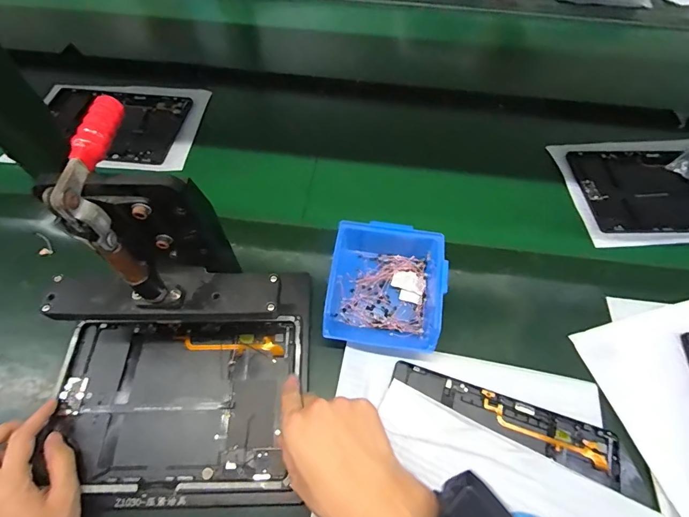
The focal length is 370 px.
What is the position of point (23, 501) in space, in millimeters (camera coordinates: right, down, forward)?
(-262, 198, 303)

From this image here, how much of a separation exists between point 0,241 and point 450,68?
97.0 centimetres

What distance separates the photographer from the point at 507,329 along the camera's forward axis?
0.445 meters

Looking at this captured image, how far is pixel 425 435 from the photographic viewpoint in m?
0.379

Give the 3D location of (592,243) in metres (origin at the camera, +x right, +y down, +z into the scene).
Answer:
(0.341, -0.021, 0.510)

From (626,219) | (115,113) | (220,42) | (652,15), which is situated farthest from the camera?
(220,42)

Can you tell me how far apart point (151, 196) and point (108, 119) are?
0.057m

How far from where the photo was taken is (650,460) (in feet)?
1.233

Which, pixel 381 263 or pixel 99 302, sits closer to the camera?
pixel 99 302

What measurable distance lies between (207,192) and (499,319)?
1.423 ft

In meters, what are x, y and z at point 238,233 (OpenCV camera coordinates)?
(-0.145, -0.035, 0.510)

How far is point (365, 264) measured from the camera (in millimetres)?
475

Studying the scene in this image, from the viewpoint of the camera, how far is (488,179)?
1.898 ft

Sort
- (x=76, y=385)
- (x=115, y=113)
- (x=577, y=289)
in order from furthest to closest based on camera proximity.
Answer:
1. (x=577, y=289)
2. (x=76, y=385)
3. (x=115, y=113)

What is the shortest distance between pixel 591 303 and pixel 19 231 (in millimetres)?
747

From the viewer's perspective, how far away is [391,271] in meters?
0.463

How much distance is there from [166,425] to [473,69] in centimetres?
99.7

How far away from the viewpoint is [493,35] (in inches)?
35.49

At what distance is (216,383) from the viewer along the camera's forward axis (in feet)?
1.282

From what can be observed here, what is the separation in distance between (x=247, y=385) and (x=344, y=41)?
2.751 feet

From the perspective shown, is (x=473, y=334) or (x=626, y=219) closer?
(x=473, y=334)

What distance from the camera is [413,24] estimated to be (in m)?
0.885

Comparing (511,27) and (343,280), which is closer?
(343,280)
